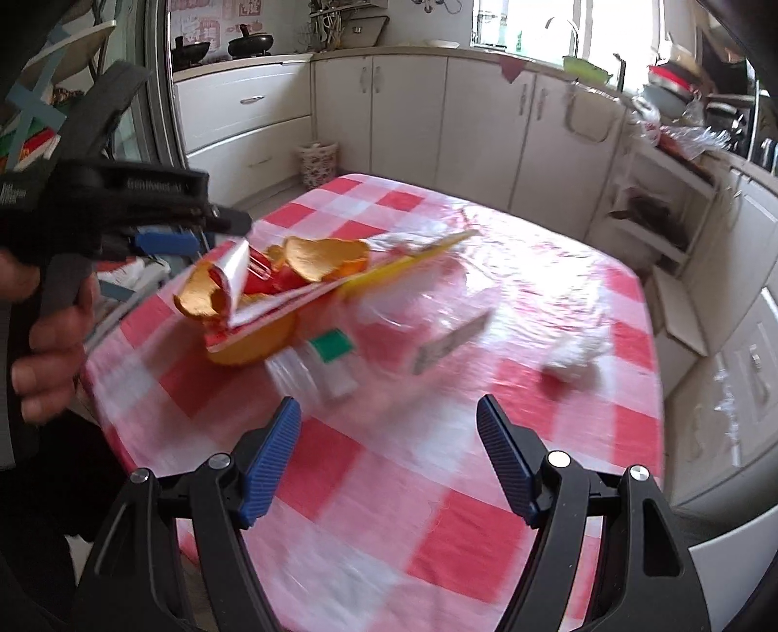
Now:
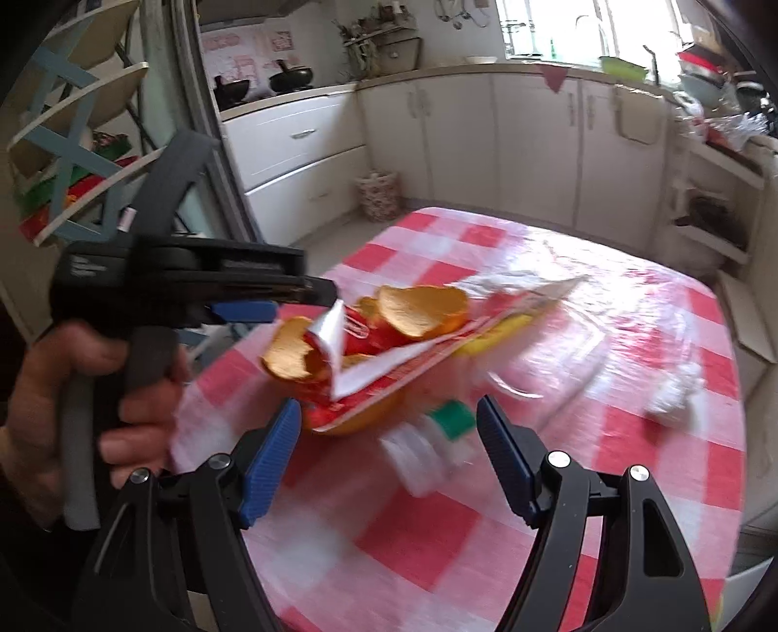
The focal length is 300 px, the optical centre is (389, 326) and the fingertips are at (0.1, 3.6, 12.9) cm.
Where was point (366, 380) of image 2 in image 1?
[259, 311]
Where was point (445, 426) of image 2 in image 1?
[322, 350]
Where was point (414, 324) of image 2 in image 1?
[317, 272]
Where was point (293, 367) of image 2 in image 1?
[202, 307]
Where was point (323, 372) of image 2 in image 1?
[226, 308]
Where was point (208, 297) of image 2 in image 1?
[115, 222]
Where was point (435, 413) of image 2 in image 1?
[317, 340]
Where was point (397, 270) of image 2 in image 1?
[311, 226]
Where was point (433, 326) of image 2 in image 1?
[331, 271]
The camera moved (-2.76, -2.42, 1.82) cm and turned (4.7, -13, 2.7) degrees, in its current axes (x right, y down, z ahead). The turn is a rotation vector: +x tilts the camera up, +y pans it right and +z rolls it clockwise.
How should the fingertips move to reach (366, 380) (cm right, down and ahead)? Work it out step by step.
Same point in image 1: (259, 311)
Lens distortion: small
Corrected for the turn = (259, 311) rotated by (-4.7, 13, -2.7) degrees = (334, 340)
Shift in y = 340 − 380 = -40 px
Pixels from centre = 340 − 326 = 14 px
Depth = (focal length × move down − pixels from centre × move ahead) ÷ shift = (300 × (-2.42) − 14 × 1.82) ÷ (-40) = (-726 − 25.48) ÷ (-40) = -751.48 ÷ (-40) = 18.8 cm
Right of the camera = (x − centre x) × depth ÷ focal length = (366 − 389) × 18.8 ÷ 300 = -1.4 cm
Down from the camera = (y − centre y) × depth ÷ focal length = (380 − 326) × 18.8 ÷ 300 = 3.4 cm
From the fingertips = (right, down, depth) − fingertips = (-1.4, 3.4, 18.8) − (0.1, 3.6, 12.9) = (-1.5, -0.2, 5.9) cm
If I closed now, would that point be between the fingertips? no
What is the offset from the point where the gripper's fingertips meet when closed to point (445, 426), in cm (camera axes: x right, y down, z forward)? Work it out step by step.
Same point in image 1: (322, 350)
Lens distortion: too large to triangulate
Estimated depth ≈ 14.5 cm
Right of the camera ≈ 2.9 cm
Down from the camera ≈ 5.1 cm
From the fingertips = (right, down, depth) − fingertips = (2.9, 5.1, 14.5) − (0.1, 3.6, 12.9) = (2.8, 1.5, 1.6) cm
If I closed now, would that point be between the fingertips? maybe
